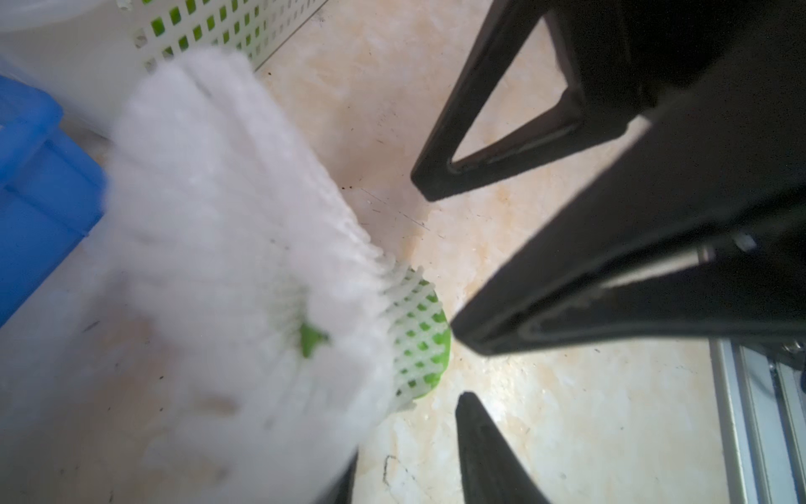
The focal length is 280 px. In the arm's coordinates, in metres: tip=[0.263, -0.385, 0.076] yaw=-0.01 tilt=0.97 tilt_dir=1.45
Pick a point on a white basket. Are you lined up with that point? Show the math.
White basket: pixel (85, 58)
Spot straight below the gripper: (387, 409)
Gap right in the picture ≈ -0.141 m
Gap up in the picture ≈ 0.124 m
Picture right, in the arm's axes = (cos(yaw), sin(yaw)) = (cos(-0.01), sin(-0.01)) = (1.000, -0.010)
Picture up, in the arm's axes = (-sin(yaw), cos(yaw)) = (0.010, 1.000)
Move = gap right × picture right + gap up × picture up = -0.141 × (1.000, -0.010) + 0.124 × (0.010, 1.000) = (-0.140, 0.125) m
Target = tip + move = (0.263, -0.385) + (-0.140, 0.125) = (0.123, -0.260) m
Distance to move = √((-0.140)² + 0.125²) = 0.188 m
Lined up (within 0.02 m)? 0.188 ≥ 0.02, so no
